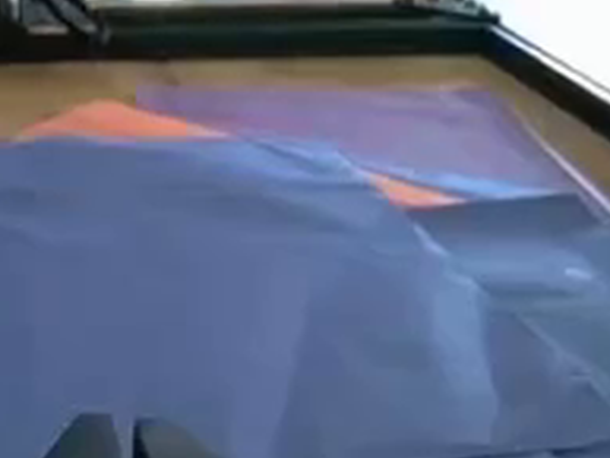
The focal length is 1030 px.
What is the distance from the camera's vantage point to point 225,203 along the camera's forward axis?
52.5 centimetres

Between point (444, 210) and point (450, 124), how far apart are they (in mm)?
134

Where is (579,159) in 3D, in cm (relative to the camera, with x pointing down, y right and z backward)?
(-3.8, 14.8, -63.8)

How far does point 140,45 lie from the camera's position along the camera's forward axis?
29.56 inches

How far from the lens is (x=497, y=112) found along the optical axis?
699 mm

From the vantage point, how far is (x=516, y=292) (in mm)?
482

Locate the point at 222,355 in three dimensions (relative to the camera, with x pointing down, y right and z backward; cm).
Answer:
(4.9, -3.2, -39.9)

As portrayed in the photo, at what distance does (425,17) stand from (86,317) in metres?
0.493

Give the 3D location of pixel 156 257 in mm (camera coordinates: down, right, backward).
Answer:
(13, -67, -465)

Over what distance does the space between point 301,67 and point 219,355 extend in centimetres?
38.8

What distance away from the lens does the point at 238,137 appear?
24.19 inches

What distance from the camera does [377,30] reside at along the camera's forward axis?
31.76 inches

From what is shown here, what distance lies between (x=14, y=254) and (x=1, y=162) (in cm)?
10.7

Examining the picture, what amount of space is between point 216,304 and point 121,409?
0.274 feet

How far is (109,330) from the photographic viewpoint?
0.405 m

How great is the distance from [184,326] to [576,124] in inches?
14.26

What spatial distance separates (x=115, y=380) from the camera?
0.374 m

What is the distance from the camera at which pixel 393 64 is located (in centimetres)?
77.4
